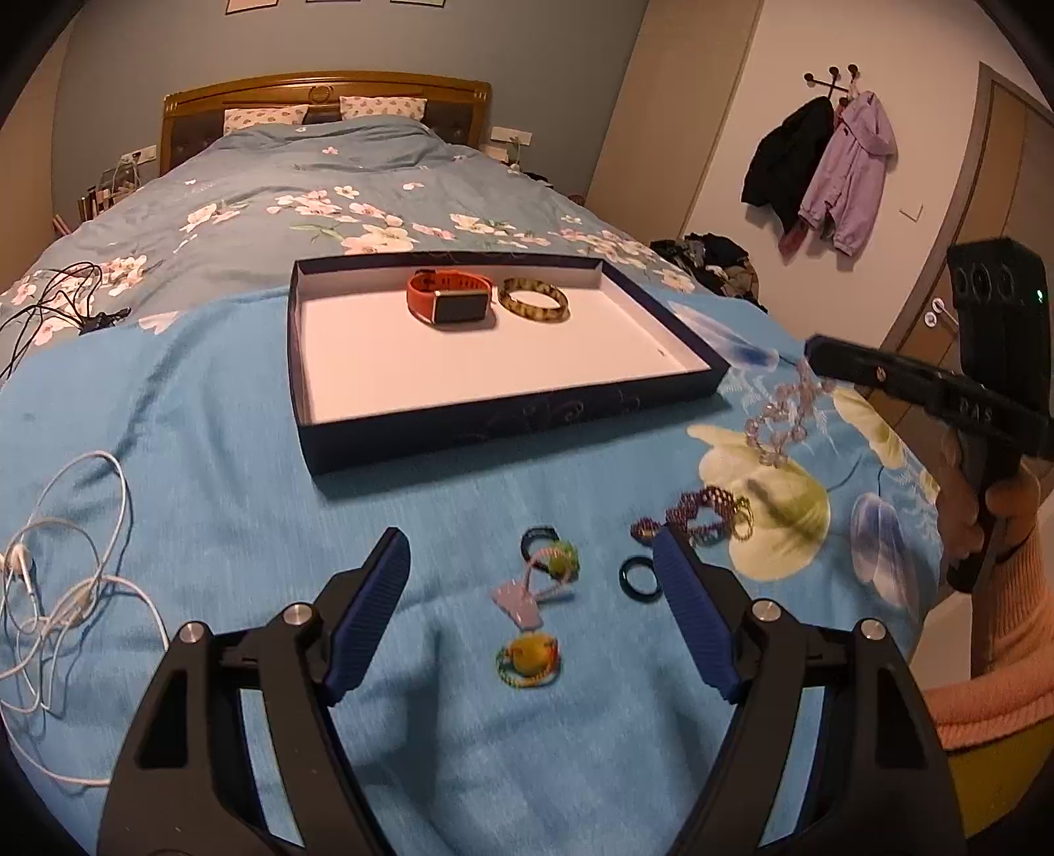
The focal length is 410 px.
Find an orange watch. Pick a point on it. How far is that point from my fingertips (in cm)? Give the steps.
Where the fingertips would meet: pixel (530, 531), depth ≈ 13.1 cm
Orange watch: pixel (437, 295), depth ≈ 26.4 cm
Forward = object depth - fingertip depth = 26.4 - 13.1 = 13.3 cm
Right of the fingertips ≈ -6.4 cm
Down from the fingertips ≈ -12.4 cm
Total distance = √(forward² + right² + down²) = √(13.3² + (-6.4)² + (-12.4)²) = 19.3 cm
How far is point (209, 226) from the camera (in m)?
0.45
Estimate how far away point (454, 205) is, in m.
0.90
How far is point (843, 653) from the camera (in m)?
0.06
